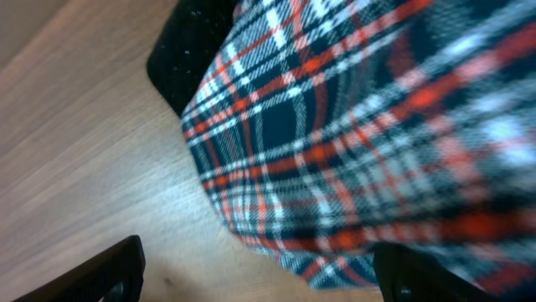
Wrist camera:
What's the left-right separation from the fingertips to the plaid cloth at <358, 117> (inches)? Answer in JSON. Use signs: + is right. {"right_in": 1.1}
